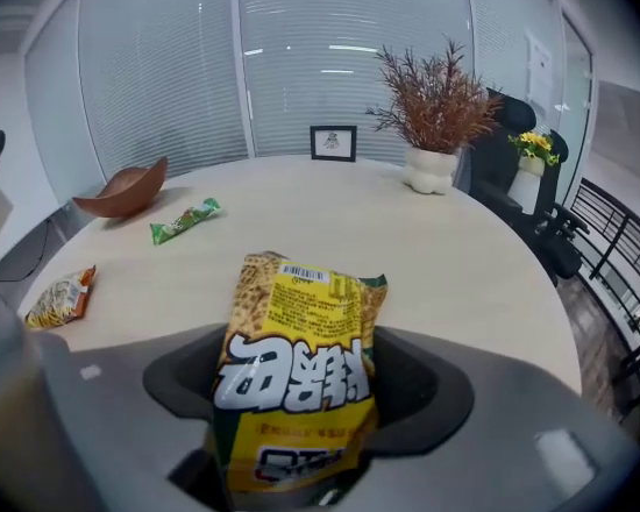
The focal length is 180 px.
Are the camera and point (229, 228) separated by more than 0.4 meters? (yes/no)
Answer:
no
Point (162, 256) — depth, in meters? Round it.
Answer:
Its depth is about 0.16 meters.
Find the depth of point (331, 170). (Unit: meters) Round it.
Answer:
Looks like 0.42 meters.
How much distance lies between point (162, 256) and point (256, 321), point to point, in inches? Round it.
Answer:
7 inches or so.
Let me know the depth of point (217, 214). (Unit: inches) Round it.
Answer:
Roughly 9 inches.
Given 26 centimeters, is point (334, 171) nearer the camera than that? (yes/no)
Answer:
no
